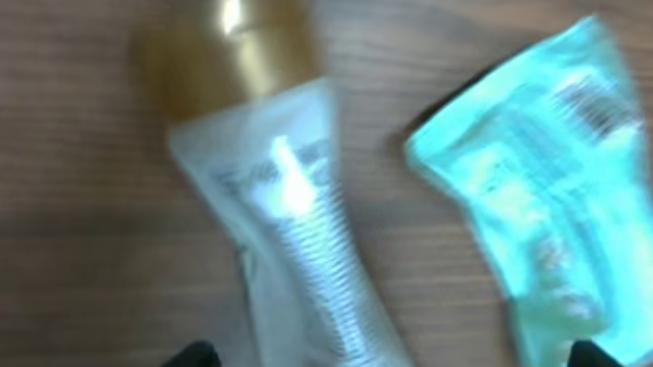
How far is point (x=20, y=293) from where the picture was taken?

roughly 18.3 centimetres

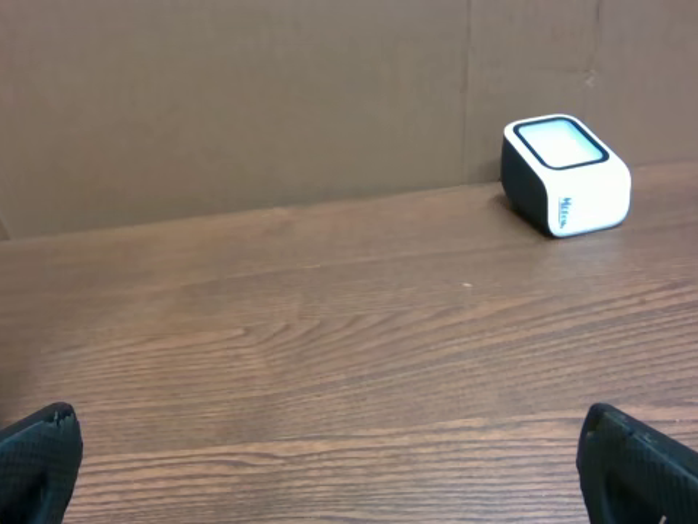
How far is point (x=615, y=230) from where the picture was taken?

roughly 48.9 centimetres

